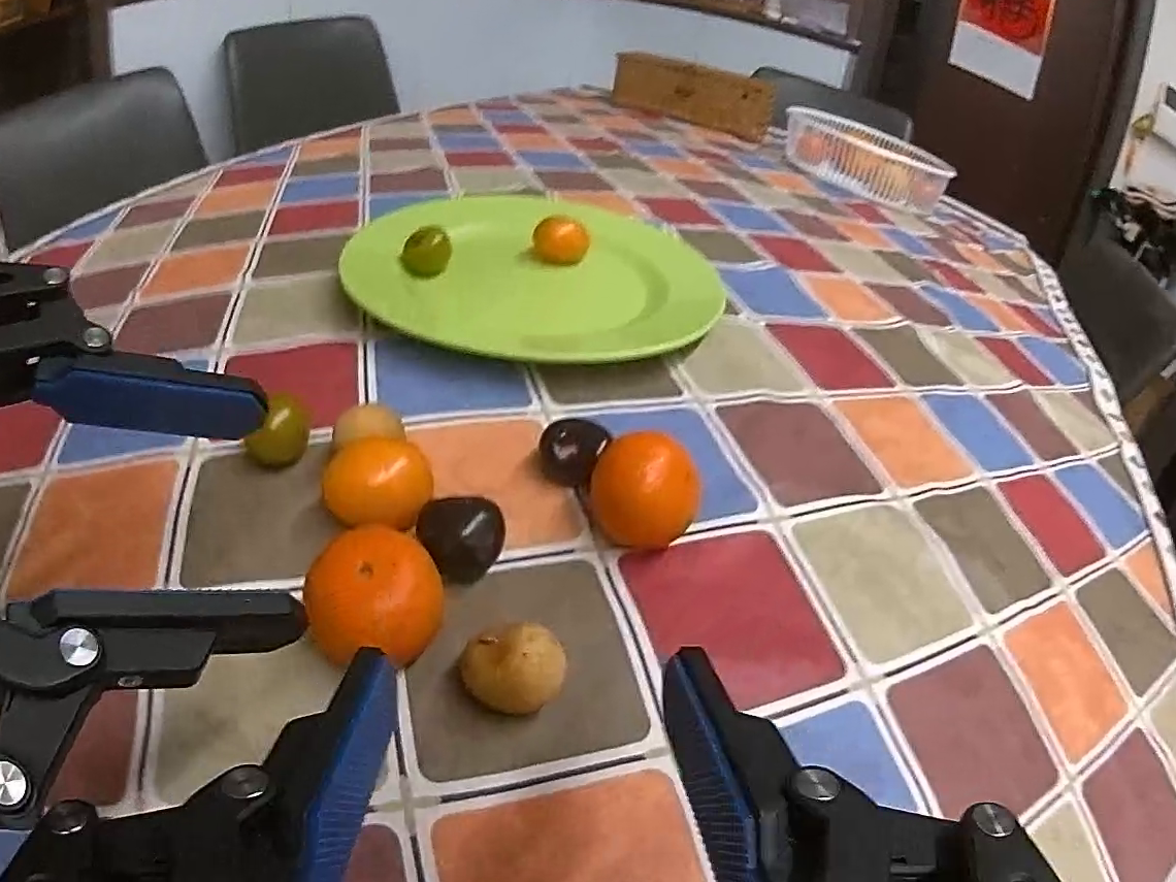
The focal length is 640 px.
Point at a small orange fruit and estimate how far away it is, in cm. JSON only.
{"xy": [643, 488], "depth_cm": 20.3}
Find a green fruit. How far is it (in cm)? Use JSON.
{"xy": [275, 442], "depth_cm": 22.5}
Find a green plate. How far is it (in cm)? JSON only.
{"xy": [643, 292], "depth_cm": 35.8}
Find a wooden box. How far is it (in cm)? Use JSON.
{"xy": [706, 97], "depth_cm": 83.0}
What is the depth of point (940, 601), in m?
0.217
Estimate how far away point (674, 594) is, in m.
0.211
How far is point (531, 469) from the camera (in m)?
0.249
